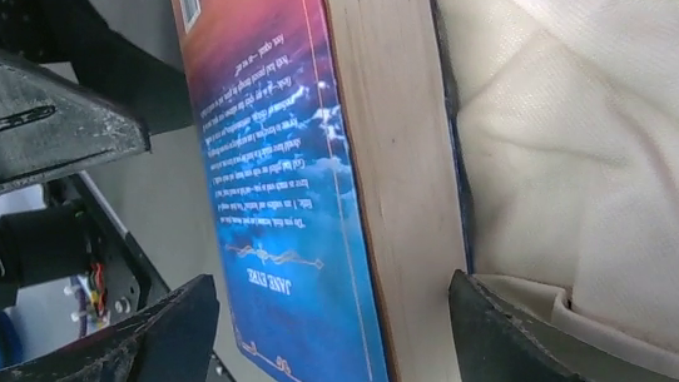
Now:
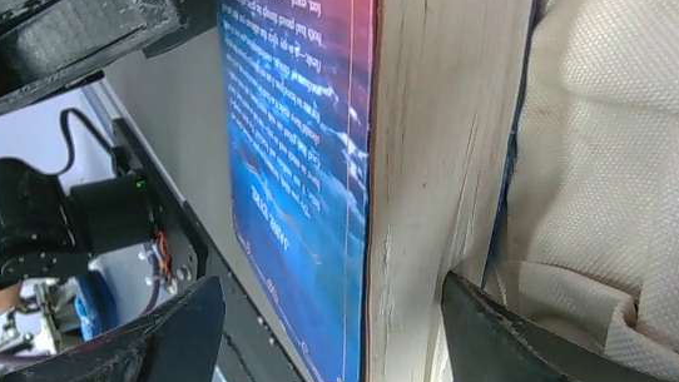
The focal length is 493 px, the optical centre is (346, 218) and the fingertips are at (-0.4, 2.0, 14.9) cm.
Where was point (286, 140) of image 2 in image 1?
[272, 176]
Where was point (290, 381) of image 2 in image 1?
out of view
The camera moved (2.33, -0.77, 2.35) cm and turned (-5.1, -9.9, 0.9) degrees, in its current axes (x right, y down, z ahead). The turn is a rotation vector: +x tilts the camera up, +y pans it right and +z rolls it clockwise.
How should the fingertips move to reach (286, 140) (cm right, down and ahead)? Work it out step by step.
Same point in image 1: (272, 176)
Lens distortion: small
Without the rotation = (272, 176) rotated by (5.1, 9.9, -0.9) degrees = (356, 132)
Disparity in x = 356 - 286 = 70 px
Pixels from centre = 356 - 346 = 10 px
Depth = (focal length * move right - pixels from centre * move ahead) / disparity = (493 * 2.33 - 10 * 2.35) / 70 = (1148.69 - 23.5) / 70 = 1125.19 / 70 = 16.1 cm
Right of the camera = (x - centre x) * depth / focal length = (286 - 346) * 16.1 / 493 = -2.0 cm
Down from the camera = (y - centre y) * depth / focal length = (140 - 218) * 16.1 / 493 = -2.5 cm
From the fingertips = (right, down, depth) - fingertips = (-2.0, -2.5, 16.1) - (-0.4, 2.0, 14.9) = (-1.6, -4.5, 1.2) cm
If I closed now, would that point be between the fingertips? no
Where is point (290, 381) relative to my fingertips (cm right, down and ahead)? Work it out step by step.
Same point in image 1: out of view, so can't triangulate
Estimated depth ≈ 31.7 cm
Right of the camera = (x - centre x) * depth / focal length = (290 - 346) * 31.7 / 493 = -3.6 cm
Down from the camera = (y - centre y) * depth / focal length = (381 - 218) * 31.7 / 493 = 10.5 cm
From the fingertips = (right, down, depth) - fingertips = (-3.6, 10.5, 31.7) - (-0.4, 2.0, 14.9) = (-3.2, 8.5, 16.8) cm
If I closed now, would that point be between the fingertips? no
